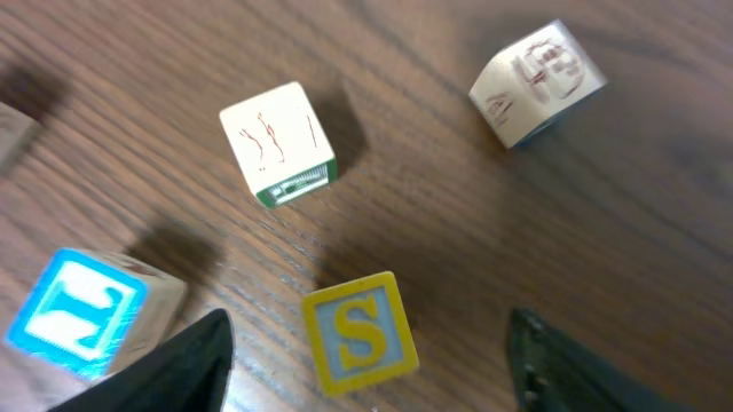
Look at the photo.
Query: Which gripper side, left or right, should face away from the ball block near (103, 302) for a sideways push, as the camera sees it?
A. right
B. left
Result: A
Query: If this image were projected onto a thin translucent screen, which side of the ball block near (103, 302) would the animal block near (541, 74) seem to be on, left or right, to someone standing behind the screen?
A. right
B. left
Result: B
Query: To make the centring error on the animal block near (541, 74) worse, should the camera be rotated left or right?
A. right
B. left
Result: B
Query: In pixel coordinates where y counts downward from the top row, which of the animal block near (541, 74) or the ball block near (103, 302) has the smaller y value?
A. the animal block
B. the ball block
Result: A
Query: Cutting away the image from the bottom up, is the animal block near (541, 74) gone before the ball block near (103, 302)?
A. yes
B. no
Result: B
